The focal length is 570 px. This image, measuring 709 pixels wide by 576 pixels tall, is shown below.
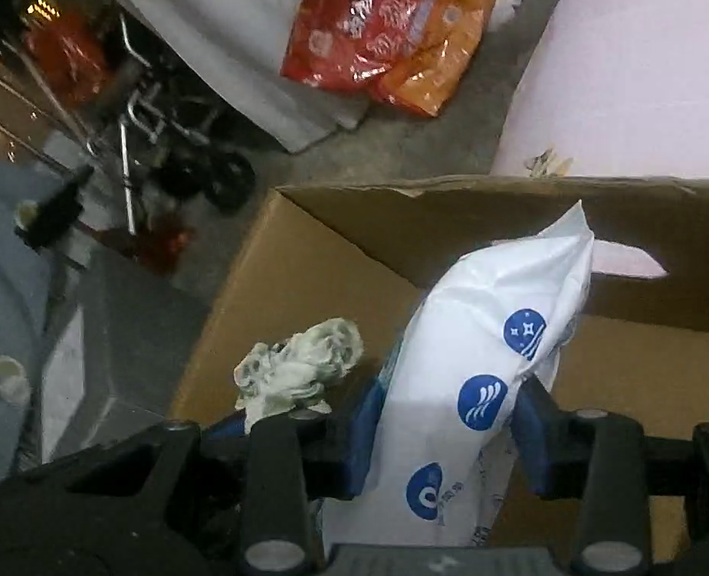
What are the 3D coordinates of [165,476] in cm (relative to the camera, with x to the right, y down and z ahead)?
(-2.8, 2.7, 7.5)

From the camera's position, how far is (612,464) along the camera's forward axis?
7.4 cm

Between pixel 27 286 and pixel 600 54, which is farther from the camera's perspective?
pixel 27 286

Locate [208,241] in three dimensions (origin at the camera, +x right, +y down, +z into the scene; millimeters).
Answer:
(-490, -149, 1852)

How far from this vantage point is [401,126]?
1332 millimetres

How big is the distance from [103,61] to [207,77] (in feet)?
2.038

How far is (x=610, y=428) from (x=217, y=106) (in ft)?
5.970

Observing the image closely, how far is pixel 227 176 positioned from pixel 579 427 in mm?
1741

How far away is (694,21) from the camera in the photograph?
0.299 m

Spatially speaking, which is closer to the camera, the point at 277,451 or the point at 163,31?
the point at 277,451

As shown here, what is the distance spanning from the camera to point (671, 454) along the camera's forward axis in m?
0.080

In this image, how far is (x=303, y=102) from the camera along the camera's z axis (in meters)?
1.459

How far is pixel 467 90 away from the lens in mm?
1208

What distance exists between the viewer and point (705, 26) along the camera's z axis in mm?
291

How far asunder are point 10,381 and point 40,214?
786 millimetres

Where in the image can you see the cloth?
[301,366]

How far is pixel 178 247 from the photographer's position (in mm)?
1973

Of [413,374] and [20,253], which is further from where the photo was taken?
[20,253]
